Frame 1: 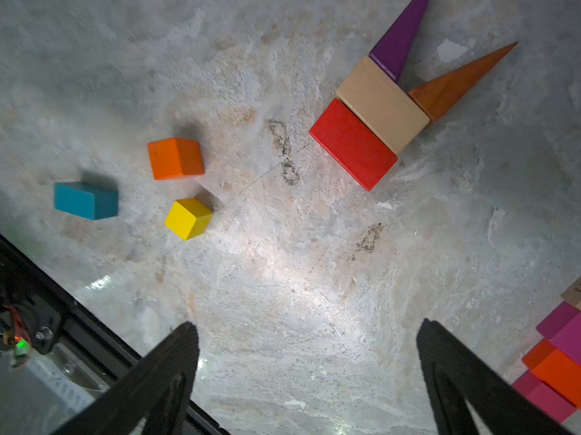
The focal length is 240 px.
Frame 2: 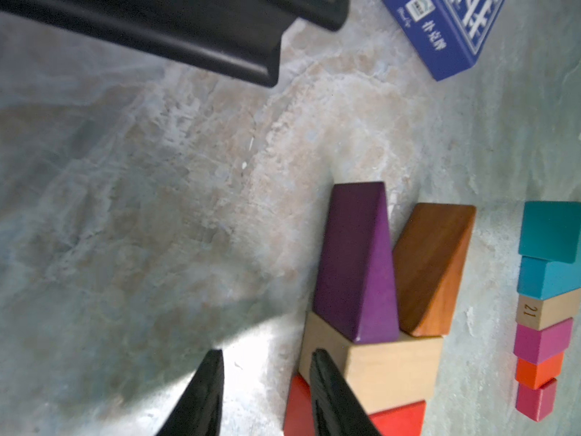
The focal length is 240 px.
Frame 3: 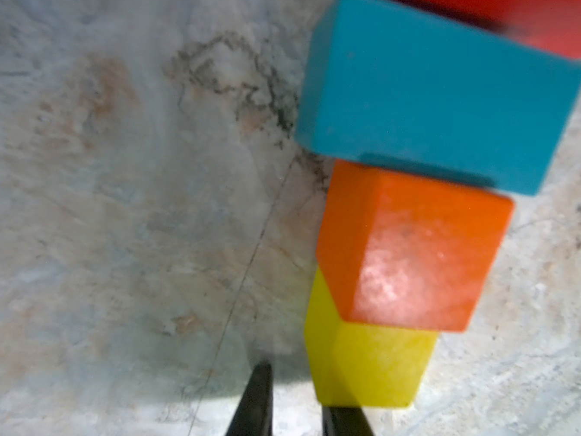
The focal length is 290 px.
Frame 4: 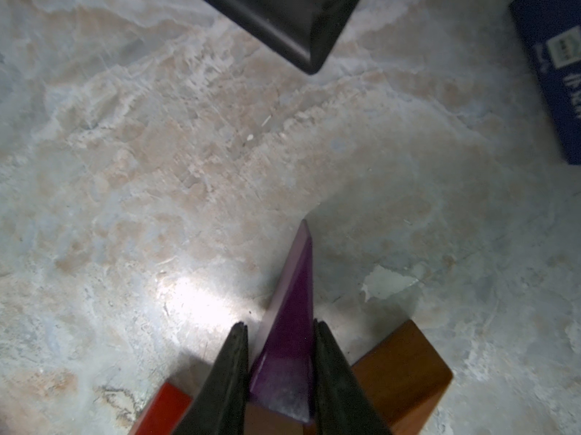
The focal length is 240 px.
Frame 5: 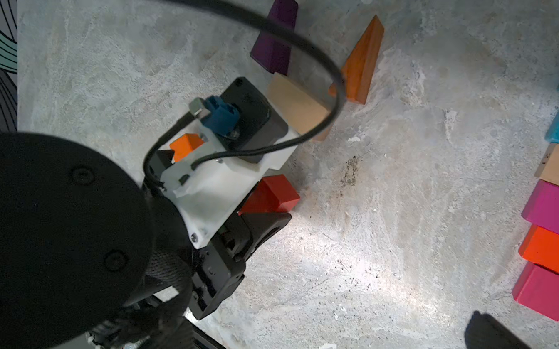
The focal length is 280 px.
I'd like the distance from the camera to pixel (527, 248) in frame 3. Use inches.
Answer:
3.6 inches
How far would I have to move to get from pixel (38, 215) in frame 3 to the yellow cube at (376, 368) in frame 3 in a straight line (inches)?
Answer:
3.6 inches
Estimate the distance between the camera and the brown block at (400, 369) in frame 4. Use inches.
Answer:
3.7 inches
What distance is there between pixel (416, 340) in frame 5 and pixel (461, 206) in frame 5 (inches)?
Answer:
4.7 inches
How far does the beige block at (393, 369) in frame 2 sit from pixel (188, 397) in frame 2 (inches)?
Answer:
3.2 inches
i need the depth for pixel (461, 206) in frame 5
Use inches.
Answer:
8.0 inches
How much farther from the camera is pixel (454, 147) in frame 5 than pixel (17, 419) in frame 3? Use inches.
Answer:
4.4 inches
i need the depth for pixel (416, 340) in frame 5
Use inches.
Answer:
8.9 inches
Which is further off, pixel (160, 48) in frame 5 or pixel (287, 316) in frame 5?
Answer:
pixel (160, 48) in frame 5
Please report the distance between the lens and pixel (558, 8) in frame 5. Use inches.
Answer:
6.6 inches
